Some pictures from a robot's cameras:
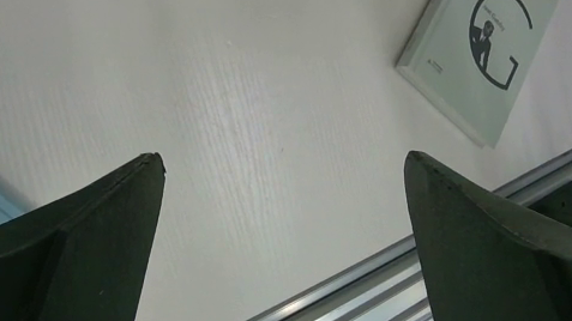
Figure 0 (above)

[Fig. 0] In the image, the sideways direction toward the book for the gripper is right.
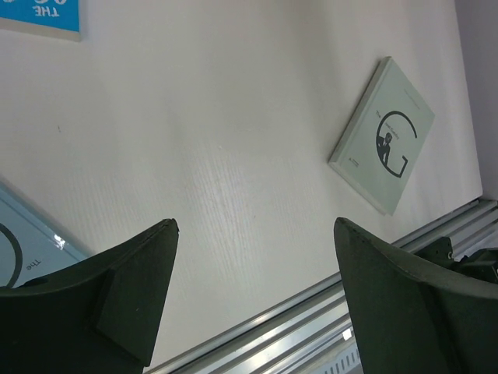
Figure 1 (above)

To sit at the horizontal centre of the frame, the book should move left.
